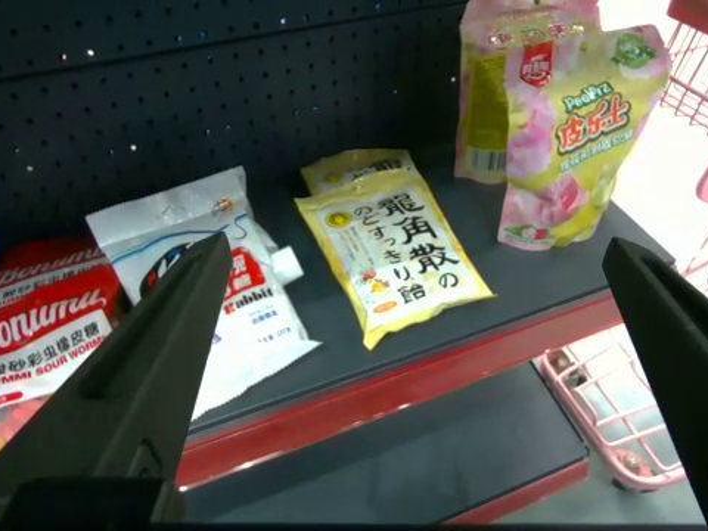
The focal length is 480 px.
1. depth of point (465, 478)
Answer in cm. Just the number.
71.7
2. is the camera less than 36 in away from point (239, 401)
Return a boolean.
true
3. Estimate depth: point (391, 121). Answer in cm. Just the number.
58.6
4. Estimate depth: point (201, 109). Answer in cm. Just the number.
50.1
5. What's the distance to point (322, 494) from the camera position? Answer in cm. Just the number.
70.9
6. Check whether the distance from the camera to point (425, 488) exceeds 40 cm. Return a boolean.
true
